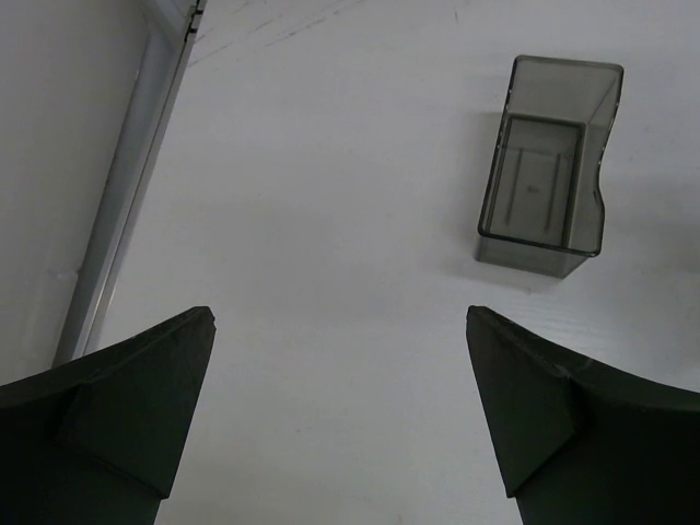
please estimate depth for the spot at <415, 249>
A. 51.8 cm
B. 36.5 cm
B
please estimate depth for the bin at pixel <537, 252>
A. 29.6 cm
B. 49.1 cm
A
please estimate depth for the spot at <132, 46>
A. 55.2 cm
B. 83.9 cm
A
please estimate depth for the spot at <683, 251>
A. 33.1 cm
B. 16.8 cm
A
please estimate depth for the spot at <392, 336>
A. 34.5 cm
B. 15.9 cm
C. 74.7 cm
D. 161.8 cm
A
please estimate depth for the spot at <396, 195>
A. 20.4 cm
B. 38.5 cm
B
